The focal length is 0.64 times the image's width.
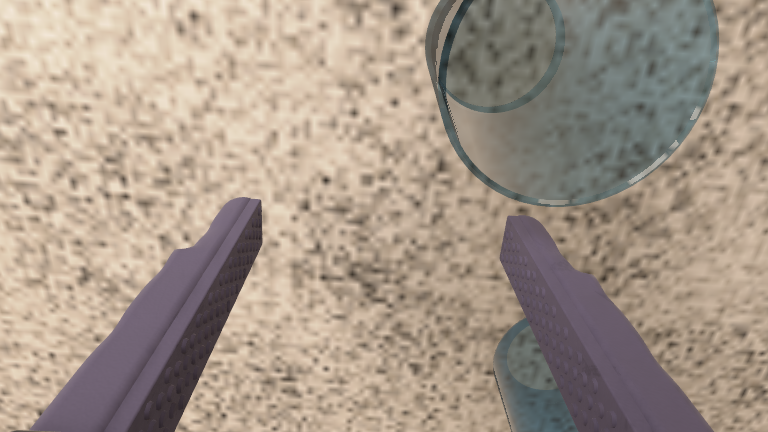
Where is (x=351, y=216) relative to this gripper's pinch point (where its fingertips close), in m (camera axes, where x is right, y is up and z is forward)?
(-0.016, 0.004, 0.082)

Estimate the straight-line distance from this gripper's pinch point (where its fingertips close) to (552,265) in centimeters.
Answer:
5.8

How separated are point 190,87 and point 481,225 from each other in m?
0.15

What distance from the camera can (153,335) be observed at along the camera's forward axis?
0.313ft

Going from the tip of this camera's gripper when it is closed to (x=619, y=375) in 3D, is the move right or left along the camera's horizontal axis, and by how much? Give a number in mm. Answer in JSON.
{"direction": "right", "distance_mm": 45}

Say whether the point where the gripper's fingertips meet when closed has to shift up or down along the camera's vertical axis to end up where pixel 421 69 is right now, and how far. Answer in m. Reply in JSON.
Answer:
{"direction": "up", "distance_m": 0.070}

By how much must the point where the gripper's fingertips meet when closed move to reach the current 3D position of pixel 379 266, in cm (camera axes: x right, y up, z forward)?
(-0.2, -2.2, 9.3)

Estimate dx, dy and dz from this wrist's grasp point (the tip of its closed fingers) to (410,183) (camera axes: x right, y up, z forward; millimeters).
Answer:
(13, 20, 75)

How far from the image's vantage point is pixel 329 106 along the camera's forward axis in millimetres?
228

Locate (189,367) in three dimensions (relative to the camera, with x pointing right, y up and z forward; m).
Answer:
(-0.039, -0.031, 0.101)

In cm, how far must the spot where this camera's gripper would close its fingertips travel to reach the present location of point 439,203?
8.5

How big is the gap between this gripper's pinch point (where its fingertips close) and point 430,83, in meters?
0.09

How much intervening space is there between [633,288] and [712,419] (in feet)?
0.38

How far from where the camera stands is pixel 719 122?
0.762ft

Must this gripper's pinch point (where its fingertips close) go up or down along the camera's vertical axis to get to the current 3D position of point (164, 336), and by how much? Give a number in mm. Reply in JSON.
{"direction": "down", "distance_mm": 19}

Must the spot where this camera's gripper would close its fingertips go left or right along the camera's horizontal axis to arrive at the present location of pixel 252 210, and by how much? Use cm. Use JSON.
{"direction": "left", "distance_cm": 4.0}

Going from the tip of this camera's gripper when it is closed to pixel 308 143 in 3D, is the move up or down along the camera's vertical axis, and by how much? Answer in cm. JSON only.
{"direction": "up", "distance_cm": 3.9}

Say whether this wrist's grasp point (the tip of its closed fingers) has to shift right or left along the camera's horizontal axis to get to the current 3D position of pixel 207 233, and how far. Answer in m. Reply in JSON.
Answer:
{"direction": "left", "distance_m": 0.049}

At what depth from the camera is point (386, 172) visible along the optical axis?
0.24 m

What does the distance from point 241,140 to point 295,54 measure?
0.156ft
